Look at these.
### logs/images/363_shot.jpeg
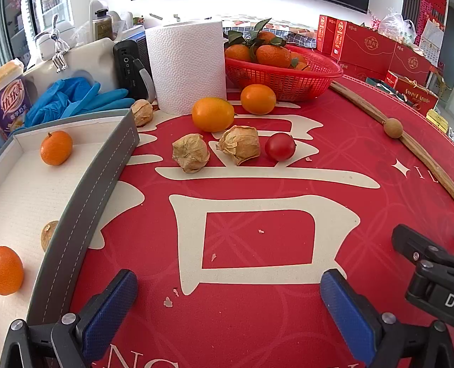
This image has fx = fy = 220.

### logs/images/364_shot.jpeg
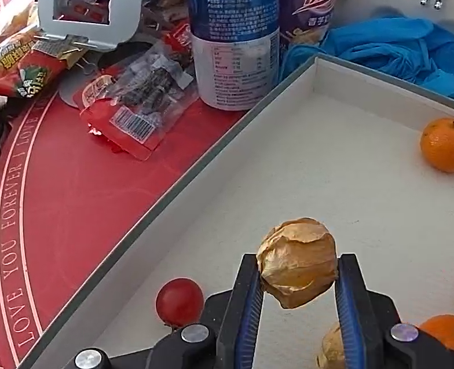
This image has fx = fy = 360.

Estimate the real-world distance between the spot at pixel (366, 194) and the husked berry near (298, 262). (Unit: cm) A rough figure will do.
11 cm.
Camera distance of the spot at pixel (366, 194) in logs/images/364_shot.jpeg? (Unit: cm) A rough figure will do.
20 cm.
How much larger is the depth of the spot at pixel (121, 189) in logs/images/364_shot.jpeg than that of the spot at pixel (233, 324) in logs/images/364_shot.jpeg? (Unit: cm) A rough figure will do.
14 cm.
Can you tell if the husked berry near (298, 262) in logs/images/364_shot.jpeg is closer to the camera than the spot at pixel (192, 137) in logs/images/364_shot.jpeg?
Yep.
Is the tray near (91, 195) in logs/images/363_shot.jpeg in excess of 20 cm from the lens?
Nope.
